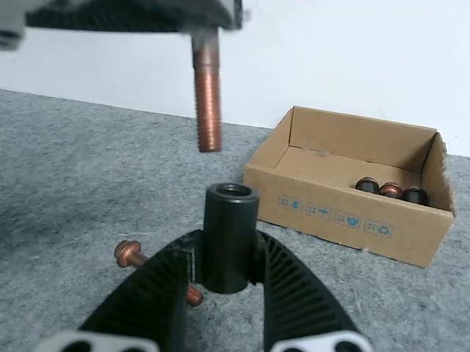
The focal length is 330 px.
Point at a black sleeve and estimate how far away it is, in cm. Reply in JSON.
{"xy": [230, 235], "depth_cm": 11.0}
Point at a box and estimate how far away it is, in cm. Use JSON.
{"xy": [411, 235], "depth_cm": 23.7}
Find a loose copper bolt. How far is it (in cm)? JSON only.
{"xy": [129, 253], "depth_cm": 24.2}
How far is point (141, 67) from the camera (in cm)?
48.3
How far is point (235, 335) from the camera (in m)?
0.20
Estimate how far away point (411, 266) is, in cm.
25.0
